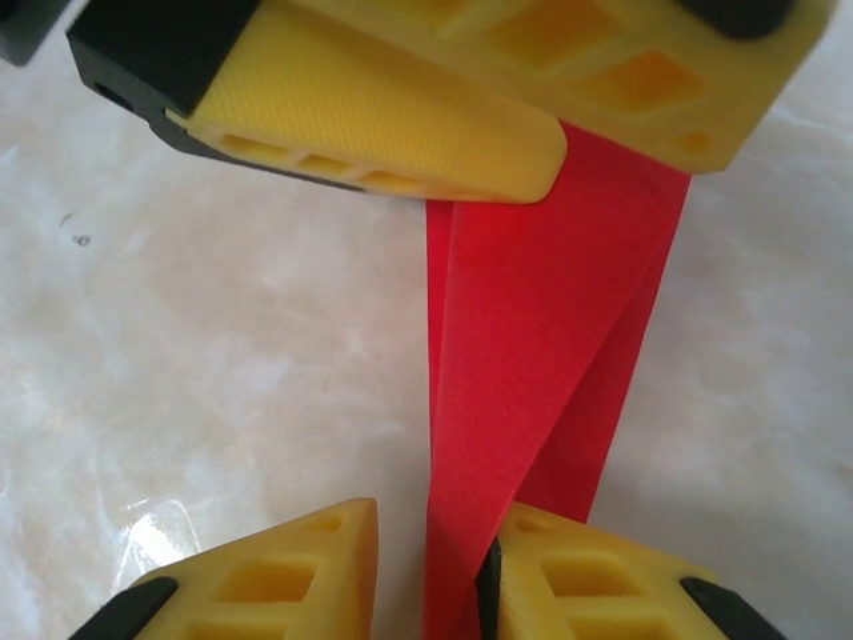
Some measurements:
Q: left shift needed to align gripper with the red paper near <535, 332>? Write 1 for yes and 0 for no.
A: 0
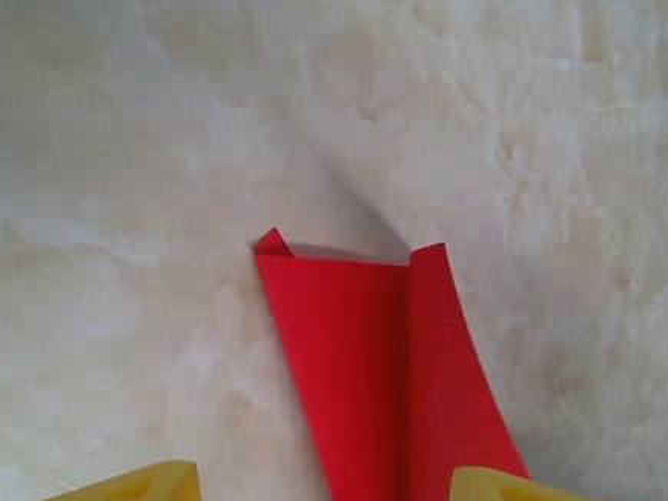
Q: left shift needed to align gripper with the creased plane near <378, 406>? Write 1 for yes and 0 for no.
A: 0
